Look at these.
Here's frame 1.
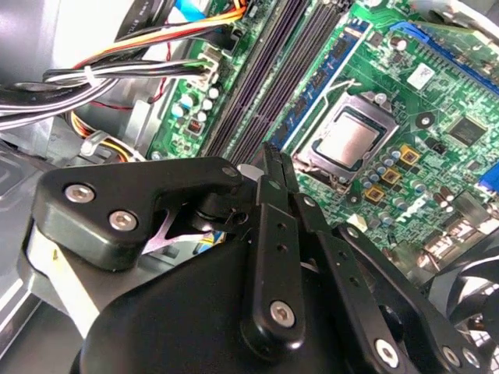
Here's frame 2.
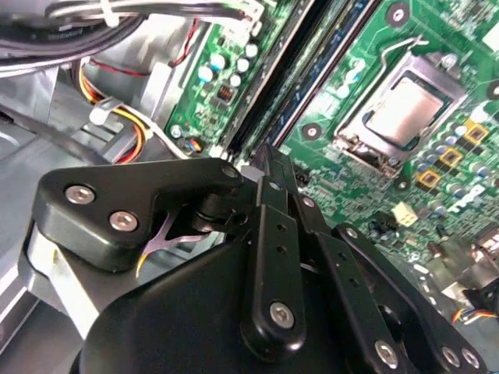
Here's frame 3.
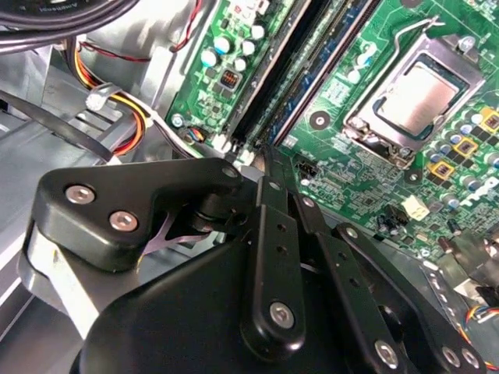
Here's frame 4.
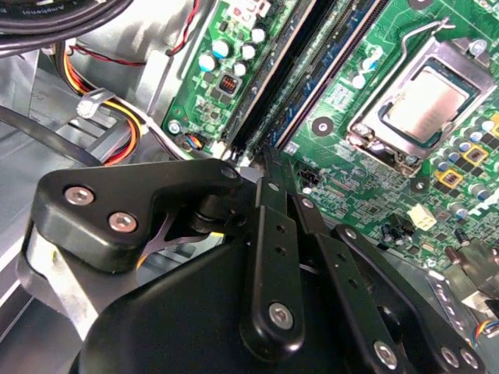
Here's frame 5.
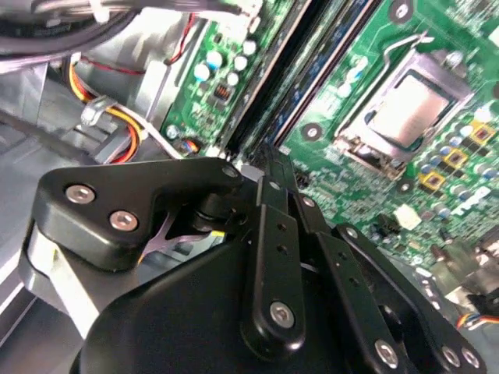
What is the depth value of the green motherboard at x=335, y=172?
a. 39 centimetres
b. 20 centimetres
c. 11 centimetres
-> b
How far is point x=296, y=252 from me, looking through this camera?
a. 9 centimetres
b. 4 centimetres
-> a
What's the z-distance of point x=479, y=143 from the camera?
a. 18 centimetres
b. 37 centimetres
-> a
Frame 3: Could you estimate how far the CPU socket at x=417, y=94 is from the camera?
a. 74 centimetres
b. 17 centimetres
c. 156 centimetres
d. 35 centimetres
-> b
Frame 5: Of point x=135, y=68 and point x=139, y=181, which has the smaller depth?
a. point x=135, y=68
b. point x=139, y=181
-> b
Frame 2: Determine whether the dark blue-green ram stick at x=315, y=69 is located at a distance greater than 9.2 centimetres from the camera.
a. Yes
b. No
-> a
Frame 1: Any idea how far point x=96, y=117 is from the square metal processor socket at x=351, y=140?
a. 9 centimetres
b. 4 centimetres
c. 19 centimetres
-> c
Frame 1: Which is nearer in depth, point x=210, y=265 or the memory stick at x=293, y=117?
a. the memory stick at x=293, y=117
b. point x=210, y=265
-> b
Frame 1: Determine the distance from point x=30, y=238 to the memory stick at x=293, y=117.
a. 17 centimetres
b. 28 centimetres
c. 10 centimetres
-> a
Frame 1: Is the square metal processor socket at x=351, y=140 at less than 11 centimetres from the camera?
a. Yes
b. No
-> b
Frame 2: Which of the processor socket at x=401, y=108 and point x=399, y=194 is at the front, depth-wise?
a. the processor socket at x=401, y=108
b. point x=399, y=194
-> a
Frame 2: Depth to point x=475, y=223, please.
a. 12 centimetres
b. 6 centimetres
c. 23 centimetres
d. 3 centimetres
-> c
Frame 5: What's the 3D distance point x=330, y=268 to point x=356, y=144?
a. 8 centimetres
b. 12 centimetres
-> b
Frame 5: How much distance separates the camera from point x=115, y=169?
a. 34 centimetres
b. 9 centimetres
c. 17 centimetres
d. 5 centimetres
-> b
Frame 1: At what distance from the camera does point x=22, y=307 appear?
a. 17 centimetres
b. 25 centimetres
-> a
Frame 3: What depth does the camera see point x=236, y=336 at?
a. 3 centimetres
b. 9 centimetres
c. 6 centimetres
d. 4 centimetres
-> c
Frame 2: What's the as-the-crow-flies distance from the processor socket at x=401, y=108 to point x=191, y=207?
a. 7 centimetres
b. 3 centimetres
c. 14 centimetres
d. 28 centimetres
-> c
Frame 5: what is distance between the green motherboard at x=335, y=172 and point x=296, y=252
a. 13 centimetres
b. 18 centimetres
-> a
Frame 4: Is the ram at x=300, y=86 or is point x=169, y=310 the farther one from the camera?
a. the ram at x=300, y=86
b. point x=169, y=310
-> a
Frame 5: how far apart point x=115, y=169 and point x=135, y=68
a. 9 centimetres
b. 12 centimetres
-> b
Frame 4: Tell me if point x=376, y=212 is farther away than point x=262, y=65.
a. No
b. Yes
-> b
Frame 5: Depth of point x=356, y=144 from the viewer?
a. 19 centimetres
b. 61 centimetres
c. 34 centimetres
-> a
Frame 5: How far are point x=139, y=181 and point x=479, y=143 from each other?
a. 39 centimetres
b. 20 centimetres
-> b
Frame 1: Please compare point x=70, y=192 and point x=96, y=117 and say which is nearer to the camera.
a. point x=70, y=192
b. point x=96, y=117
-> a
